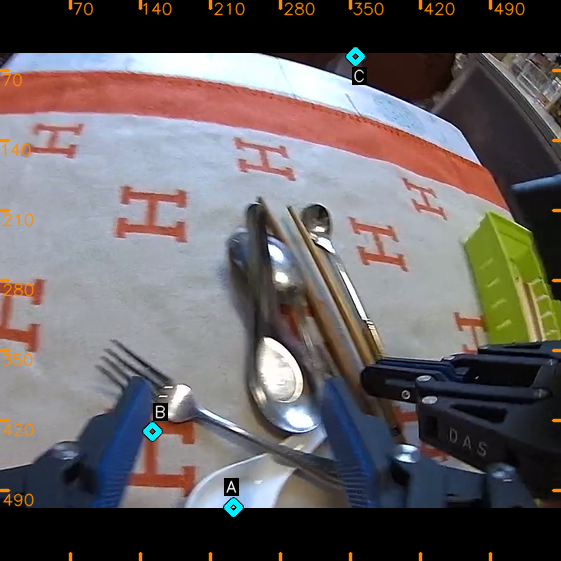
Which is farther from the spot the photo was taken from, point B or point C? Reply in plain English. Point C is deeper.
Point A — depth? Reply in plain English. Roughly 5.5 inches from the viewpoint.
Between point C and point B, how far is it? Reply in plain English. Best guess: 39.4 inches.
